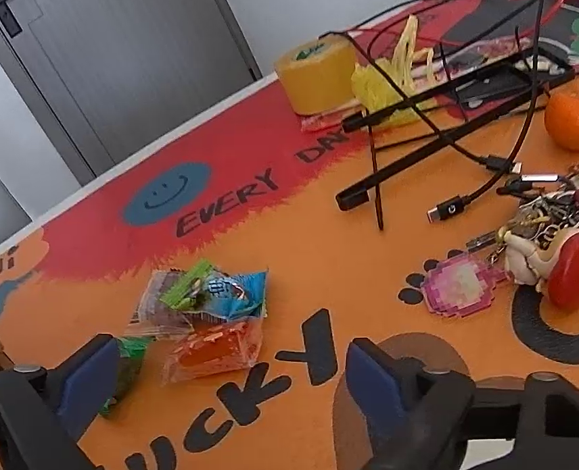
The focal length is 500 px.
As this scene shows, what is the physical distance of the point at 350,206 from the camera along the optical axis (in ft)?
1.121

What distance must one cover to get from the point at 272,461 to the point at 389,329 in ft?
0.298

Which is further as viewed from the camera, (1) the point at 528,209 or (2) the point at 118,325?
(2) the point at 118,325

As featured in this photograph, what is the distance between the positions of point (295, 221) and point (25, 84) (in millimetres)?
1735

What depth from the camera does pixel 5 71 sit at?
1607mm

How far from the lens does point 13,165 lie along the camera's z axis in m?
1.773

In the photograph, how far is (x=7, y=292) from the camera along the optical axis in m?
0.448

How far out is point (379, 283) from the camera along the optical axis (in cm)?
28.8

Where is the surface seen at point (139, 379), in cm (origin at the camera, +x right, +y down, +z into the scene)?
(-9.2, 9.1, 29.7)

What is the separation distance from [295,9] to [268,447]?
4.506ft

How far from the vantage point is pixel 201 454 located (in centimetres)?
24.1

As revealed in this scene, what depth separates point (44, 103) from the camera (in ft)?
5.685

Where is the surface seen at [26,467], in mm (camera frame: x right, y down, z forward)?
(-35, 33, 58)

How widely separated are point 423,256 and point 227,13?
1.861 m

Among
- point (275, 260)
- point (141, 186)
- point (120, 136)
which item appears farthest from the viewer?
point (120, 136)

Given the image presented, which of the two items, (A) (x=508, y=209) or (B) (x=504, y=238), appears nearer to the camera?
(B) (x=504, y=238)

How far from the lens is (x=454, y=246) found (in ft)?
0.940

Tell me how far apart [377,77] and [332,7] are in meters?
0.898

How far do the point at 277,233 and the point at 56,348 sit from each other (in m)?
0.191

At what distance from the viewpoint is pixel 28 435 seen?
64 millimetres

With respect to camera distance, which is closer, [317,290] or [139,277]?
[317,290]

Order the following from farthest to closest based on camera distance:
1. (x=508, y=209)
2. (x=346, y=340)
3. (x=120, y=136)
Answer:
1. (x=120, y=136)
2. (x=508, y=209)
3. (x=346, y=340)

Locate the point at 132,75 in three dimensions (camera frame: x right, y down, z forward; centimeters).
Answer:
(-60.5, -62.8, 184.8)
